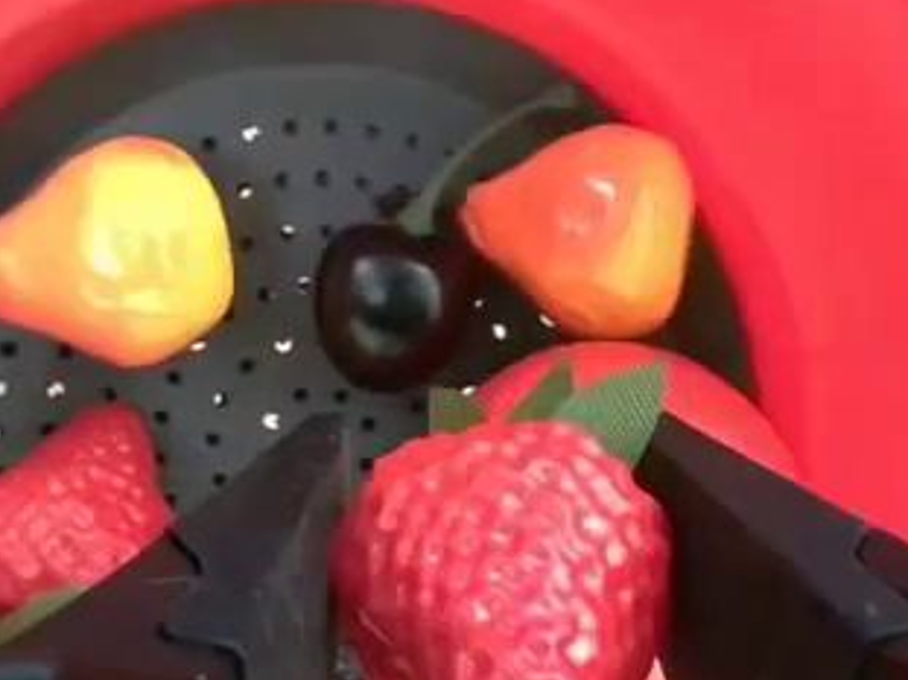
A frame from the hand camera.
If my eyes are on the orange pear located at (588, 223) and I'm where the camera is, should I glance left or right to spot the yellow pear located at (109, 246)?
Answer: left
If objects are stored in an array ordered by image column, with index 0 at the left, which gets the last index: the orange pear located at (588, 223) or the yellow pear located at (109, 246)?
Answer: the orange pear
